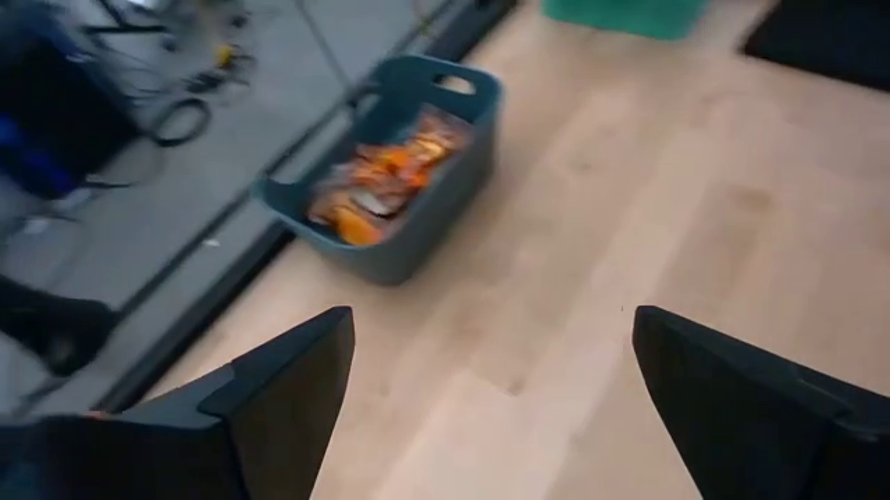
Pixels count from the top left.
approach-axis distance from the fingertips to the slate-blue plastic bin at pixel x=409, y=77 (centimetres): 37.1
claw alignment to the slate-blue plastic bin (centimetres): left: 4.9, up: 6.8
